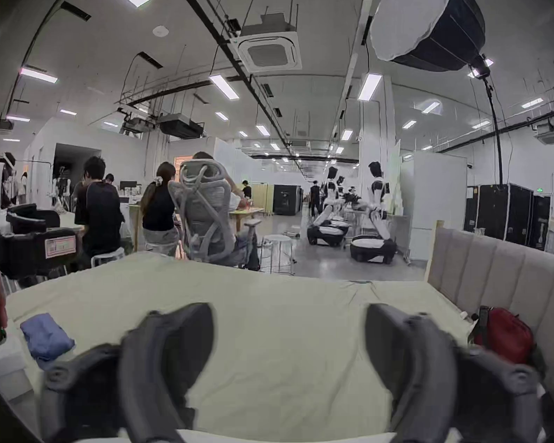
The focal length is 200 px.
Prompt: What's the camera's distance to the surface at (145, 69)?
Options: 21 ft | 6 ft | 14 ft | 9 ft
Response: 14 ft

Prompt: Along the camera's viewing axis, how much farther is the surface at (378, 219) than the surface at (231, 381)?
Options: 2 ft | 4 ft | 8 ft
Response: 8 ft

Prompt: depth from camera for the surface at (436, 212)
Options: 13 ft | 5 ft | 8 ft
Response: 8 ft

Prompt: What is the Euclidean distance between the surface at (436, 212) and the surface at (145, 69)?
Options: 28 ft | 9 ft | 16 ft
Response: 28 ft

